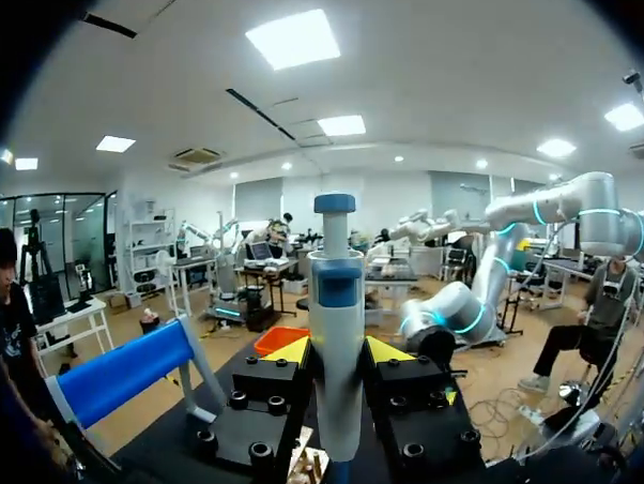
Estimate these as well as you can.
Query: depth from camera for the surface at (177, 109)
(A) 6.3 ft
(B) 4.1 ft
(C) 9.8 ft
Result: (A)
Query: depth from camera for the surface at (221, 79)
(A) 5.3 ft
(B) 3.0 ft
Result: (A)
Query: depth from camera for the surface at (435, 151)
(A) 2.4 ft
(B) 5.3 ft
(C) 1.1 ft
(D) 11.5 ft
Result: (D)
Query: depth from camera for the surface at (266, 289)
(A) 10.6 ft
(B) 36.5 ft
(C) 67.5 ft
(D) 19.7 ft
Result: (A)
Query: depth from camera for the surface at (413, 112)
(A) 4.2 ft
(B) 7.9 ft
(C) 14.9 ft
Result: (B)
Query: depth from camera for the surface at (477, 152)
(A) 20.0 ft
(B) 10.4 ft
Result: (B)
